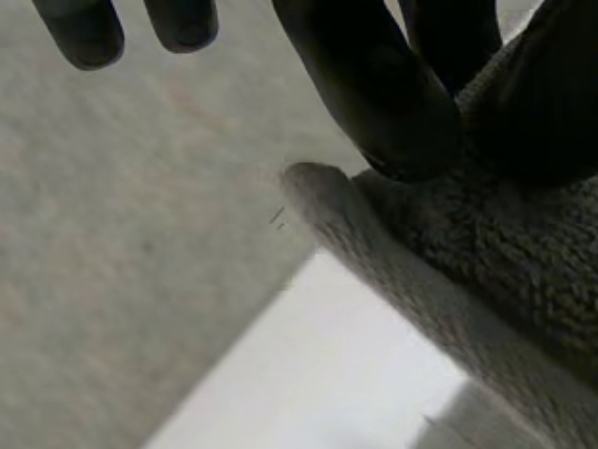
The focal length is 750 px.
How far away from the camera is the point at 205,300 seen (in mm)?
590

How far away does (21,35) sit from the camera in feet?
1.768

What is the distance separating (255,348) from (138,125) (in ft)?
0.600

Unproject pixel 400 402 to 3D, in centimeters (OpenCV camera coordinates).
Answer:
(4.9, 8.6, 35.6)

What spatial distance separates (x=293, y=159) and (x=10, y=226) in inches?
8.25

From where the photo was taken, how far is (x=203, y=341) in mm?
590

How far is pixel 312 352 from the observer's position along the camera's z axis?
0.477m

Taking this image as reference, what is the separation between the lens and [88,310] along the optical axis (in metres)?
0.561

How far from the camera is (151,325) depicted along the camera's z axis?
22.71 inches

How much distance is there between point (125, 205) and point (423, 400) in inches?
11.94

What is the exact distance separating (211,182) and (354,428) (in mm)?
273

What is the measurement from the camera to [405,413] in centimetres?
34.6

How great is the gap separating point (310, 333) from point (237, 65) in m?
0.219

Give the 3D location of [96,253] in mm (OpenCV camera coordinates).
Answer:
(-142, 21, 562)

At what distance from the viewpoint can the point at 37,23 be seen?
542 mm

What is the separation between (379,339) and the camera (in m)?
0.423

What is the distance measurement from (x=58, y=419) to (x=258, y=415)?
0.573ft

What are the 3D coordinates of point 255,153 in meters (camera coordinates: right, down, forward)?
(-0.032, -0.055, 0.599)
